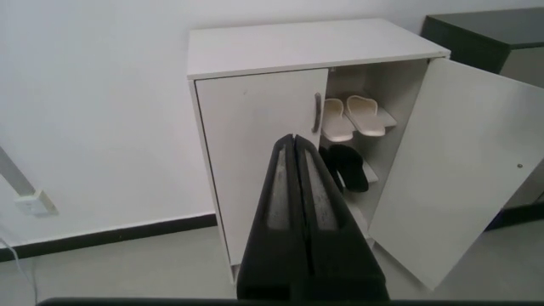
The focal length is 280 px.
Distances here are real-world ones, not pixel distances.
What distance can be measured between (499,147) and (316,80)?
35.1 cm

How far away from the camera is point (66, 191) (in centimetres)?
84.9

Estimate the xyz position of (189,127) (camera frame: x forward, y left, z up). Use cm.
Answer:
(79.4, 23.3, 8.3)

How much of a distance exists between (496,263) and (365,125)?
845 mm

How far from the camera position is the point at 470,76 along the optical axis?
1.625 ft

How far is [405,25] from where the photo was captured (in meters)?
0.750

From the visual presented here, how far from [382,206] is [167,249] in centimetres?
75.5

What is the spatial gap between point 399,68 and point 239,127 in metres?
0.418

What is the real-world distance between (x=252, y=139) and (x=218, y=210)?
0.671ft

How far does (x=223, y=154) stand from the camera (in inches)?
21.46

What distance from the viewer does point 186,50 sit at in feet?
2.183

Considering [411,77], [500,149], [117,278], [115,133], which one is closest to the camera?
[500,149]

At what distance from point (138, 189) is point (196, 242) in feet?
0.963

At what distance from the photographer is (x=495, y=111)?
1.582 feet

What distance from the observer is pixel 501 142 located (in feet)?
1.610

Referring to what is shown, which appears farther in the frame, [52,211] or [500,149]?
[52,211]

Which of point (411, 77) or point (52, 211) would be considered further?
point (52, 211)

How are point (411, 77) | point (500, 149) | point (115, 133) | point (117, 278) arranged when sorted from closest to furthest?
point (500, 149), point (411, 77), point (115, 133), point (117, 278)

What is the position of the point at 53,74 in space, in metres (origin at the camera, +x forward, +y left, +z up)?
(0.638, 0.501, 0.189)

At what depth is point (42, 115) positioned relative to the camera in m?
0.690

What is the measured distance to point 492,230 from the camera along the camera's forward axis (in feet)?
3.599

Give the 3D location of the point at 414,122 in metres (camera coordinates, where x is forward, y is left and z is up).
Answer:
(0.620, -0.320, 0.075)
